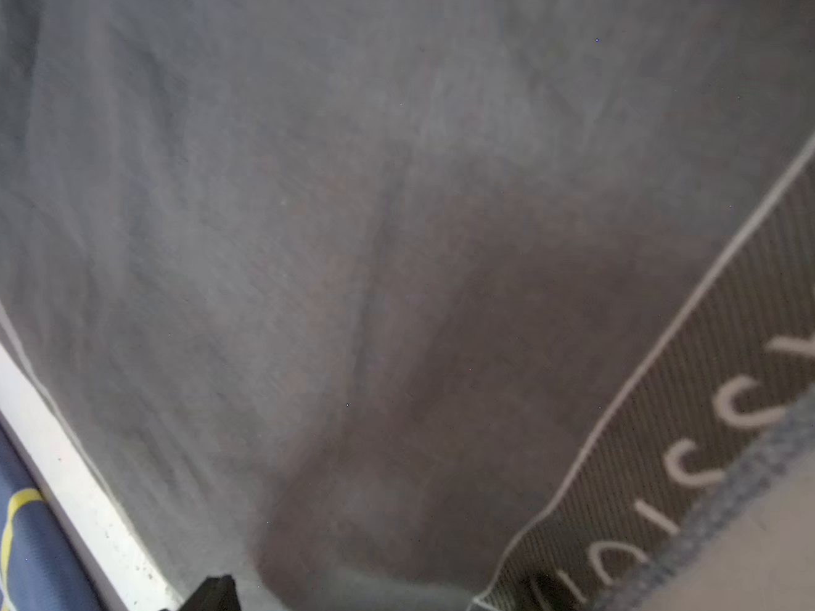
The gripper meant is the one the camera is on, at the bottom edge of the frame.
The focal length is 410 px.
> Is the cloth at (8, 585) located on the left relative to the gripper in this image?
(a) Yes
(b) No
a
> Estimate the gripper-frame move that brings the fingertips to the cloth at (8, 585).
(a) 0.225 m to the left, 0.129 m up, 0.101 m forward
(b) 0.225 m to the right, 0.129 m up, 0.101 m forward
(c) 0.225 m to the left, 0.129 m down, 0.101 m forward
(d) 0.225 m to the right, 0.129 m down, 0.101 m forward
c
